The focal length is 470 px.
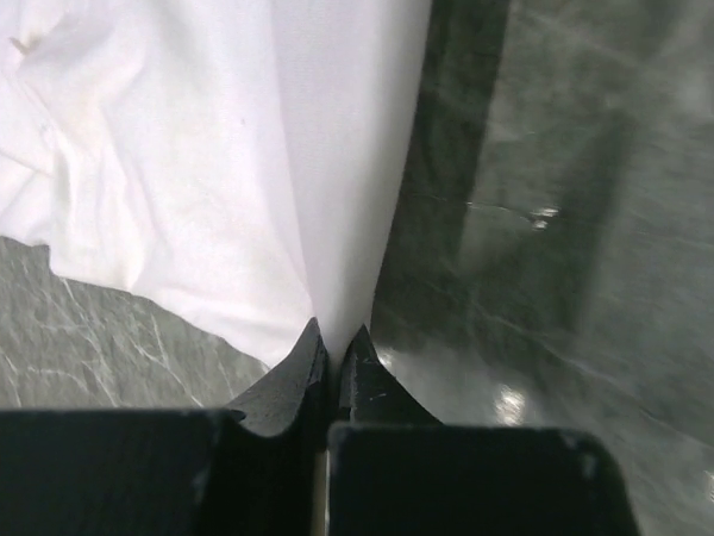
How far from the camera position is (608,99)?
120 mm

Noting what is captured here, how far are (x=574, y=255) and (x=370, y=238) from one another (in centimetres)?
5.9

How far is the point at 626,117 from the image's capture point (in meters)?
0.119

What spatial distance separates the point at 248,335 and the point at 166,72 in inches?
4.69

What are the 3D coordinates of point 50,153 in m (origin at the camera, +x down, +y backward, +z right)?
(-0.064, -0.261, -0.172)

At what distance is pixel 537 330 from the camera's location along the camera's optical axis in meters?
0.140

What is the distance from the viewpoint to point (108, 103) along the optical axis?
225mm

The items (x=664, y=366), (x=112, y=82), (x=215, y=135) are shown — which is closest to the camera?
(x=664, y=366)

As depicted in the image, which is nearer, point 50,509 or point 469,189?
point 50,509

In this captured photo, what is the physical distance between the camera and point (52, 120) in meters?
0.252

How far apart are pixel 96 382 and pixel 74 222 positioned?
10.6cm

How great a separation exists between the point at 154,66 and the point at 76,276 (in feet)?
0.438

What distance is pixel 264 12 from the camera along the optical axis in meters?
0.168

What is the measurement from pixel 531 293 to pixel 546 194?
29 mm

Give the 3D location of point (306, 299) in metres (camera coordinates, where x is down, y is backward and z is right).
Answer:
(0.012, -0.183, -0.020)

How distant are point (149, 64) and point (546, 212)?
0.179 m

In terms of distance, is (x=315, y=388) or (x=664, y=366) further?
(x=664, y=366)

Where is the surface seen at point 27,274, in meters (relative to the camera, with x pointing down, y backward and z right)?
(0.005, -0.320, -0.227)

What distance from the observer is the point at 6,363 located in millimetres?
370

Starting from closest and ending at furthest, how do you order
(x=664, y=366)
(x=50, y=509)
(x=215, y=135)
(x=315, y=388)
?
(x=50, y=509), (x=315, y=388), (x=664, y=366), (x=215, y=135)

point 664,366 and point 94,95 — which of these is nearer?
point 664,366

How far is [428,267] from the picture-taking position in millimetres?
156

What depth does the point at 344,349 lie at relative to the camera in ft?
0.388
